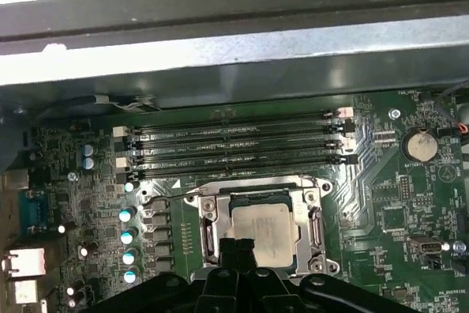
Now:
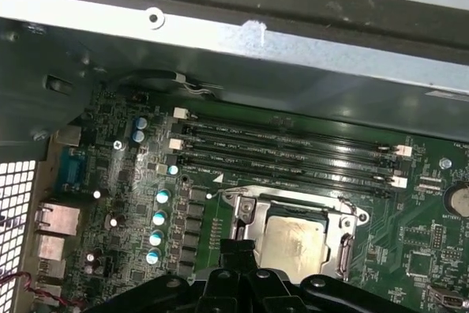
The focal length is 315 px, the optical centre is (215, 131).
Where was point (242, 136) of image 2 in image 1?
[187, 138]
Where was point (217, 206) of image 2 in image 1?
[182, 211]
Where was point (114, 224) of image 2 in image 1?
[84, 253]
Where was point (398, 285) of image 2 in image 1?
[378, 245]
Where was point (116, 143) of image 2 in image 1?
[70, 175]
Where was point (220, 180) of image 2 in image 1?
[178, 185]
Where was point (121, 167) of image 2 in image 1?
[81, 196]
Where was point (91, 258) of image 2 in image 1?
[72, 292]
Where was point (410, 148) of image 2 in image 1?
[351, 109]
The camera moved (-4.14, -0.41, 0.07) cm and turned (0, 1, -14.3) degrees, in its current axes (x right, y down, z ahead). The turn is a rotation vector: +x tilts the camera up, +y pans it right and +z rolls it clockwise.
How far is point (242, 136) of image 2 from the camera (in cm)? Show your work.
In image 1: (187, 138)
Lens distortion: small
Corrected for the turn = (187, 138) rotated by (0, -1, 14.3) degrees = (181, 130)
Parallax in x = 181 - 242 = -61 px
Pixels from centre = 181 - 215 = -34 px
Depth = (focal length * move right - pixels from centre * move ahead) / parallax = (315 * (-4.14) - (-34) * 0.07) / (-61) = (-1304.1 - (-2.38)) / (-61) = -1301.72 / (-61) = 21.3 cm
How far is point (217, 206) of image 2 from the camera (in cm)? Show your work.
In image 1: (182, 211)
Lens distortion: small
Corrected for the turn = (182, 211) rotated by (0, -1, 14.3) degrees = (158, 200)
Parallax in x = 158 - 217 = -59 px
Pixels from centre = 158 - 215 = -57 px
Depth = (focal length * move right - pixels from centre * move ahead) / parallax = (315 * (-4.14) - (-57) * 0.07) / (-59) = (-1304.1 - (-3.99)) / (-59) = -1300.11 / (-59) = 22.0 cm
